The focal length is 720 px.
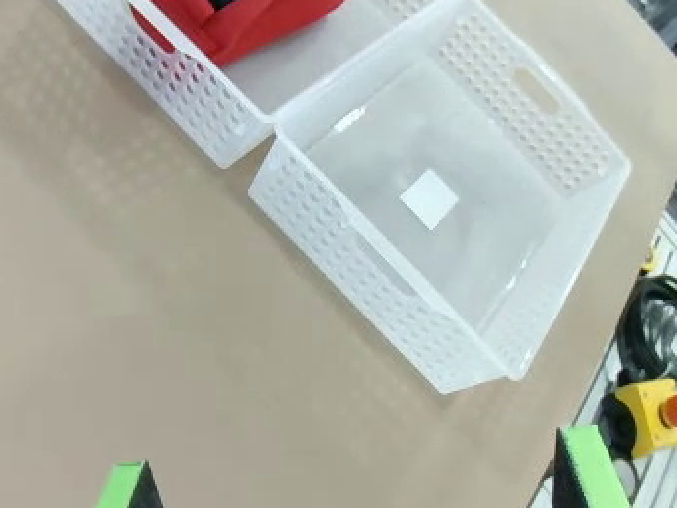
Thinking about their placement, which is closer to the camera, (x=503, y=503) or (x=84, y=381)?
(x=84, y=381)

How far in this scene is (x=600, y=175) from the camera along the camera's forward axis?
61.6 centimetres

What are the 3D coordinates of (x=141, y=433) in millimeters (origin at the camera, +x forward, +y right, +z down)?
(373, -106, 98)

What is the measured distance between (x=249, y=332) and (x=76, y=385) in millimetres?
112

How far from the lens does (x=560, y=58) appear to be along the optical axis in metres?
0.777

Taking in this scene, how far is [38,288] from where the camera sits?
1.245ft

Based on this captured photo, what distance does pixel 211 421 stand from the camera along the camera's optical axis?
0.397m

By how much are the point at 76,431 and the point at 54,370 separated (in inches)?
1.41

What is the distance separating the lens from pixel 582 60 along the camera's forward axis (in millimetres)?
802

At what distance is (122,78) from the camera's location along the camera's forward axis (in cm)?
47.0

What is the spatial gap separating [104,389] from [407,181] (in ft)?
0.951

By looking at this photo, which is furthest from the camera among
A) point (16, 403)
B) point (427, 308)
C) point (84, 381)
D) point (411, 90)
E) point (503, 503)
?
point (411, 90)

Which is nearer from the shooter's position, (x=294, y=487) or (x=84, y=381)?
(x=84, y=381)

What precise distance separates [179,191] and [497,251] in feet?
0.860

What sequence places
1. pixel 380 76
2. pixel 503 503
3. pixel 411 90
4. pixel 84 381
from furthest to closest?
pixel 411 90, pixel 380 76, pixel 503 503, pixel 84 381

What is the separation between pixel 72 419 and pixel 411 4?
1.516 ft

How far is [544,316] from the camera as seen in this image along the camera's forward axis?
47.0cm

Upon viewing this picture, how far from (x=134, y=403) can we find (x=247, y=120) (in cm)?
17.8

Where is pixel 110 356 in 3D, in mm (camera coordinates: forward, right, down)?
(383, -126, 57)

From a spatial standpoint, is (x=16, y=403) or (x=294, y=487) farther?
(x=294, y=487)

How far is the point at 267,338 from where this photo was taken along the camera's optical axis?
1.437 ft

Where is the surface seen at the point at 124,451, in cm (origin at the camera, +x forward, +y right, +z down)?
(36.4, -11.4, 10.6)

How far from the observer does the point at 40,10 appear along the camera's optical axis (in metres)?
0.462
